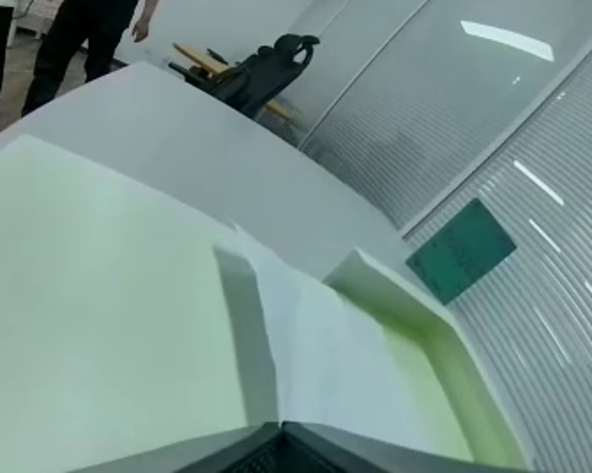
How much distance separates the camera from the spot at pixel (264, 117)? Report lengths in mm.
2784 millimetres.

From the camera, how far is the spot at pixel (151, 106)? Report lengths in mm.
420 millimetres.

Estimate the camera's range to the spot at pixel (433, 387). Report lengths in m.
0.271 metres.

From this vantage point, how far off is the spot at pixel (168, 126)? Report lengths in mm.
400 millimetres.

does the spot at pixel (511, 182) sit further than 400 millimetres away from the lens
Yes.

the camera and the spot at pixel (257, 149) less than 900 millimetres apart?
Yes.

